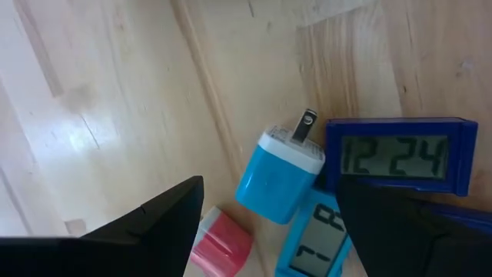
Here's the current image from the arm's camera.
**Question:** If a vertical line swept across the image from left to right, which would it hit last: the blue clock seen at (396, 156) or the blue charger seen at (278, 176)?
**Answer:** The blue clock.

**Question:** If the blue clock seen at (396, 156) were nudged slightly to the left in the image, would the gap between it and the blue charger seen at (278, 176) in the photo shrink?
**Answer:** Yes.

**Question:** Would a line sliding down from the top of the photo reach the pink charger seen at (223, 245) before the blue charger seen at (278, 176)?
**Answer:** No.

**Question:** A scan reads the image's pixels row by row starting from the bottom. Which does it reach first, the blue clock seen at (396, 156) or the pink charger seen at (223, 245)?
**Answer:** The pink charger.

